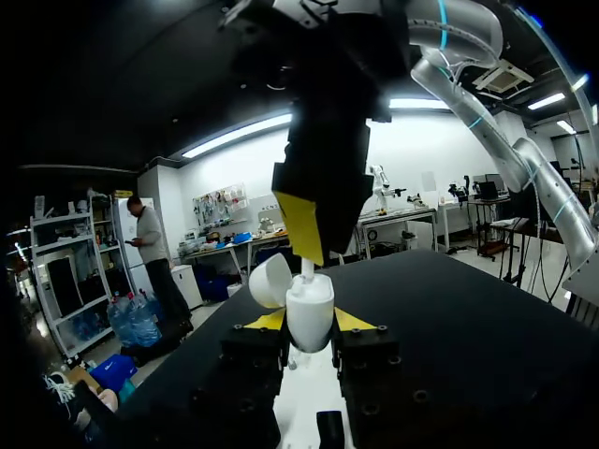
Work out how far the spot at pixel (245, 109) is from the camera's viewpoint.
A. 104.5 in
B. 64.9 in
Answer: A. 104.5 in
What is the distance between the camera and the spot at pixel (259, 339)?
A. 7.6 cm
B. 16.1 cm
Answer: A. 7.6 cm
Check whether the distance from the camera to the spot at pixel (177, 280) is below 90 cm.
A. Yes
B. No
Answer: B. No
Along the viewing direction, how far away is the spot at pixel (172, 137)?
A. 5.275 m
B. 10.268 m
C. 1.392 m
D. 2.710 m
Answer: D. 2.710 m
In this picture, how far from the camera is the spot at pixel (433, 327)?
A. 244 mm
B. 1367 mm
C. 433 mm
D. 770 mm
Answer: A. 244 mm
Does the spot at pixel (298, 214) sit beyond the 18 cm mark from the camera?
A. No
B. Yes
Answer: A. No
